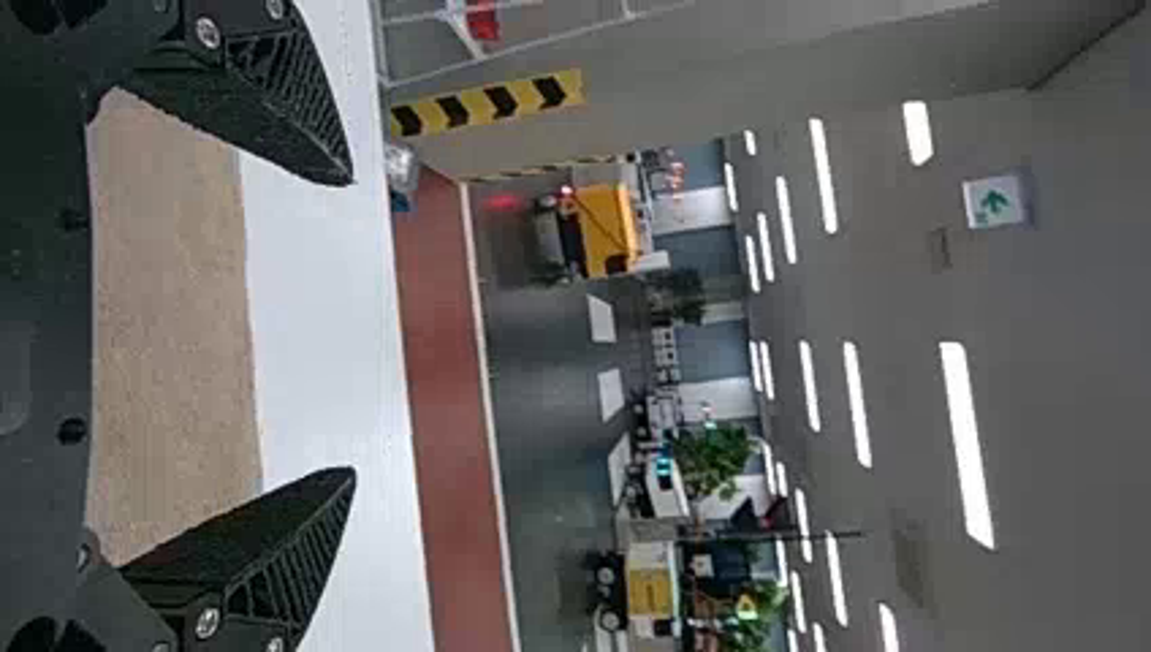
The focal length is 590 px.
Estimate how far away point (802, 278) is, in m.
8.024
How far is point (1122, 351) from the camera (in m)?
2.256
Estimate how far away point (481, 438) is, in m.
3.179
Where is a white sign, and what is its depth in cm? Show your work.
Location: (994, 202)
Edges: (991, 178), (999, 226)
Size in the image = sqrt((999 - 991)**2 + (226 - 178)**2) = 49 px
True size ~ 22.7 cm
Distance from the camera = focal length * true size / size in the image = 590 * 22.7 / 49 = 273.3 cm
